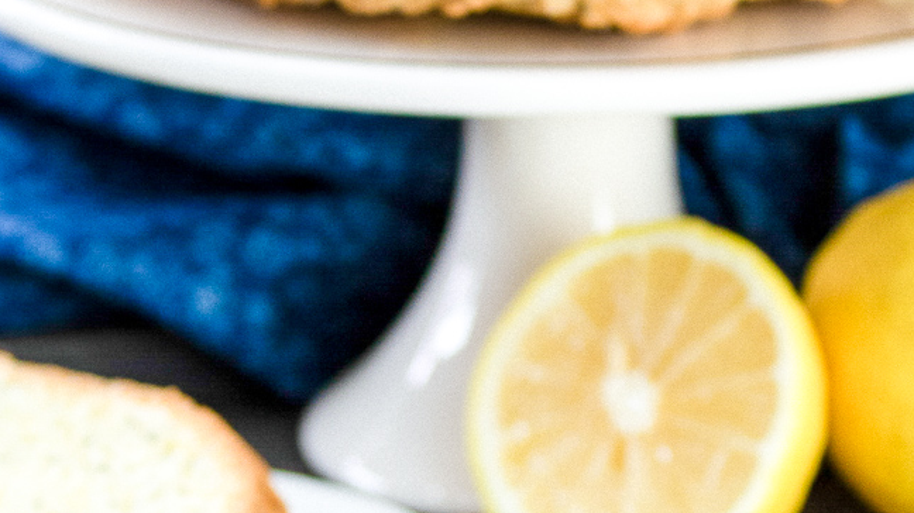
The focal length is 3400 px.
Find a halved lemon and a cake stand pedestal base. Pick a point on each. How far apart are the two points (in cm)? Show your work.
Halved lemon: at (646, 409), depth ≈ 62.0 cm
Cake stand pedestal base: at (476, 289), depth ≈ 67.7 cm
Difference in the image plane ≈ 3.8 cm
Depth difference = 67.7 - 62.0 = 5.7 cm
Distance = √(difference in the image plane² + depth difference²) = √(3.8² + 5.7²) = 6.9 cm
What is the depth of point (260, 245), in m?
0.716
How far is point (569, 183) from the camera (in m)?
0.667
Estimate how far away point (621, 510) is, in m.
0.622
